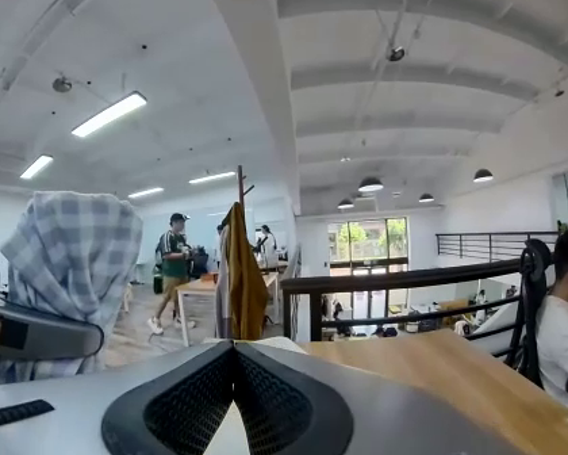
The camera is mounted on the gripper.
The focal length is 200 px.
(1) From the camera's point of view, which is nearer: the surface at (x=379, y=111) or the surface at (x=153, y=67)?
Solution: The surface at (x=153, y=67).
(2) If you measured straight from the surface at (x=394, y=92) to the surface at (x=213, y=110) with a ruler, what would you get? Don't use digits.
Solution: Eleven feet.
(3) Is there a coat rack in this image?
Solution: Yes.
